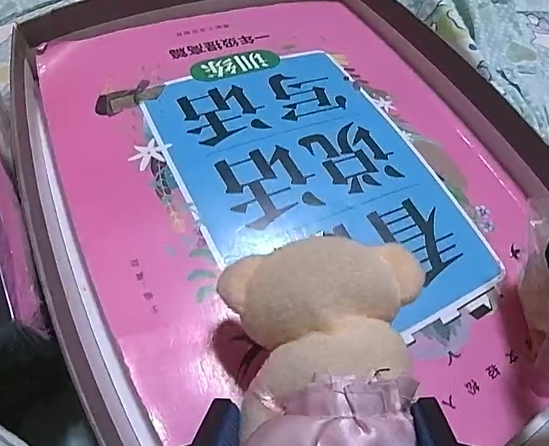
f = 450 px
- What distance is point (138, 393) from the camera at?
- 134mm
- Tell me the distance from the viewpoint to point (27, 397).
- 126mm
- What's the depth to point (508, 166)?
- 215mm
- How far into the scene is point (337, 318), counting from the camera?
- 114mm
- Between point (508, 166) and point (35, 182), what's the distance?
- 227mm
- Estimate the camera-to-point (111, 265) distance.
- 159mm
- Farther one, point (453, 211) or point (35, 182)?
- Point (453, 211)
